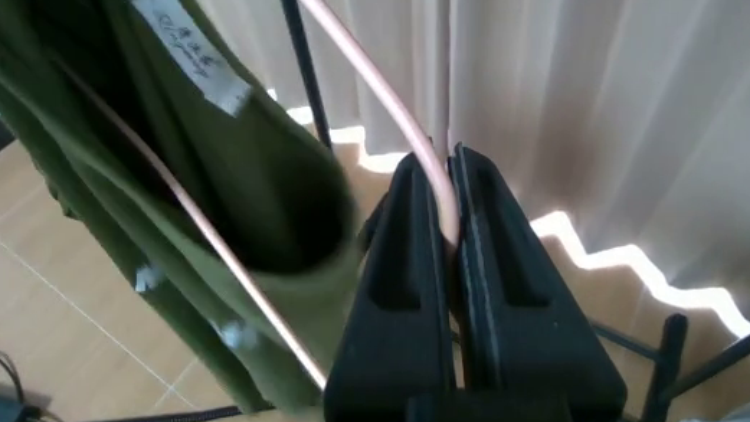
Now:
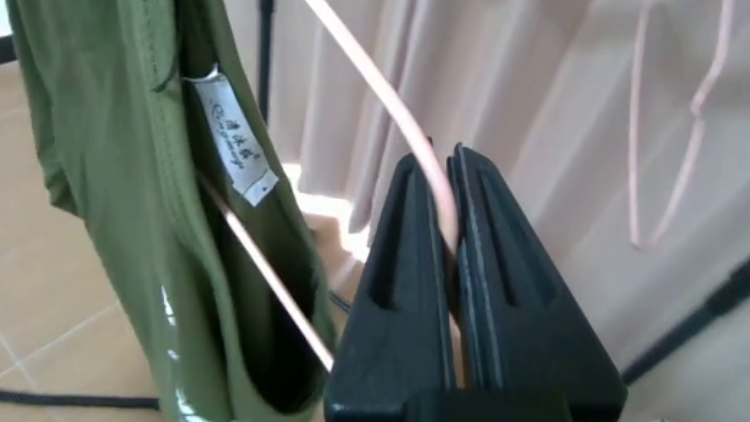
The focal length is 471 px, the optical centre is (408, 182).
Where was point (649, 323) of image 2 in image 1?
out of view
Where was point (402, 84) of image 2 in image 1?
[451, 17]
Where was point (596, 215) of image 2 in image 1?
[717, 105]
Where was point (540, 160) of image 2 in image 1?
[635, 60]
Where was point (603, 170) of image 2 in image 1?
[720, 52]
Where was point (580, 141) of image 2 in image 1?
[685, 26]
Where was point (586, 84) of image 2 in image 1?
out of view
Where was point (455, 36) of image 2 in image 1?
out of view
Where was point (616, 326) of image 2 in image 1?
out of view
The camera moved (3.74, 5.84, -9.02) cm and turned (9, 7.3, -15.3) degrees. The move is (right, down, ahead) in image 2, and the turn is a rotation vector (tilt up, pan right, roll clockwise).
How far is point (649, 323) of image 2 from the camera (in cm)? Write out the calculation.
Match in image 1: out of view, so can't triangulate
Estimated depth ~ 97.6 cm
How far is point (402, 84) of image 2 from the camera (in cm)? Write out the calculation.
Match in image 1: (451, 17)
Lens distortion: small
Without the rotation = (451, 17) rotated by (-9, -7.3, 15.3) degrees = (421, 105)
Disparity in y = 105 - 84 = 21 px
Pixels from centre = 105 - 182 = -77 px
Depth = (focal length * move down - pixels from centre * move ahead) / disparity = (471 * 5.84 - (-77) * (-9.02)) / 21 = (2750.64 - 694.54) / 21 = 2056.1 / 21 = 97.9 cm
